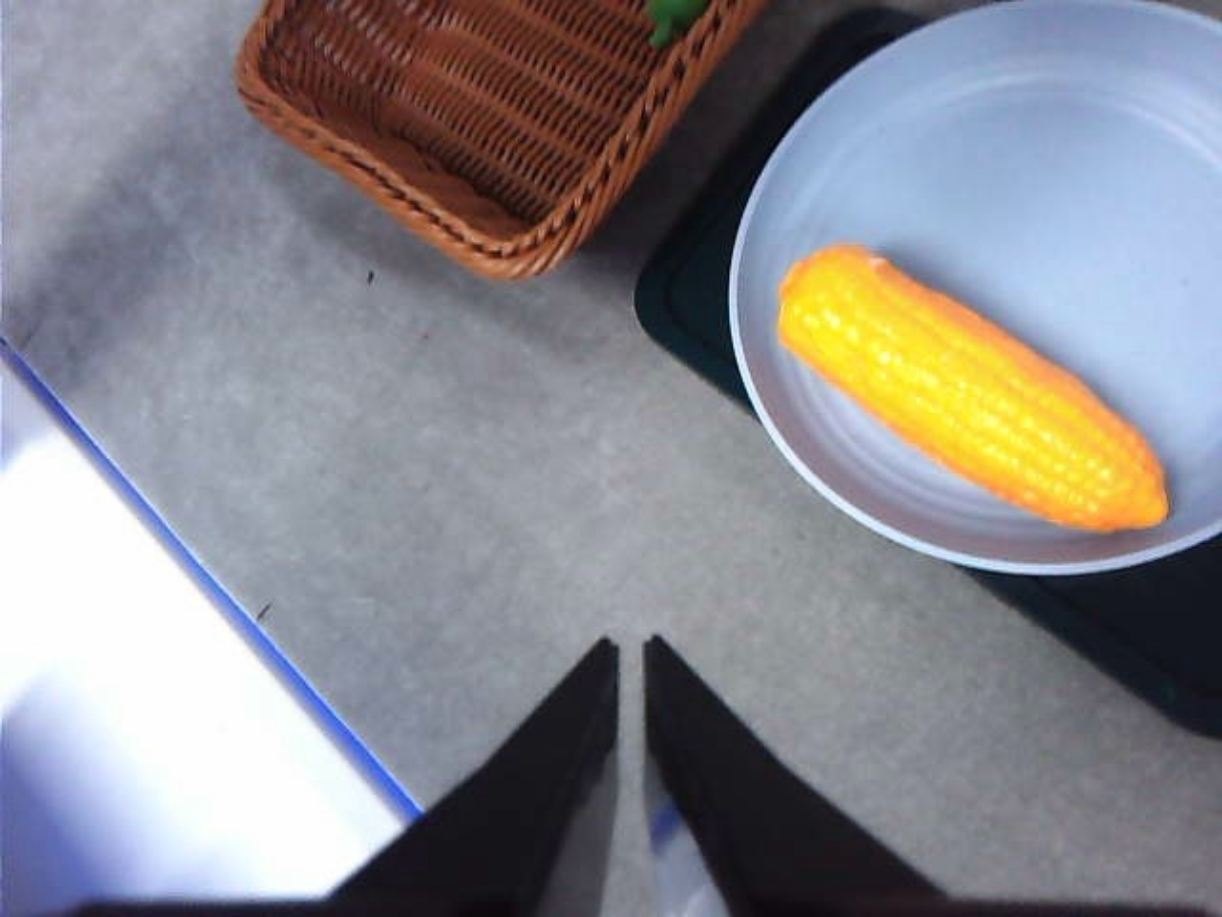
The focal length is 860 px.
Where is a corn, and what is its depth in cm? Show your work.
Pixel: (930, 367)
Edges: (788, 277), (1161, 519)
Size in the image = √((1161 - 788)² + (519 - 277)²) = 445 px
True size ≈ 13.7 cm
Depth = focal length · true size / size in the image = 860 · 13.7 / 445 = 26.5 cm
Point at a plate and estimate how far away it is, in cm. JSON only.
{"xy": [1024, 151], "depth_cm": 31.8}
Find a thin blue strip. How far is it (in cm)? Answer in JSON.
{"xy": [350, 744], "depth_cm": 35.5}
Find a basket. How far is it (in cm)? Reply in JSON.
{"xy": [499, 123], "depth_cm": 38.5}
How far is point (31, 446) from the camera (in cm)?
44.5
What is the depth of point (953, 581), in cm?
30.2
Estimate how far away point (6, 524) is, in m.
0.439
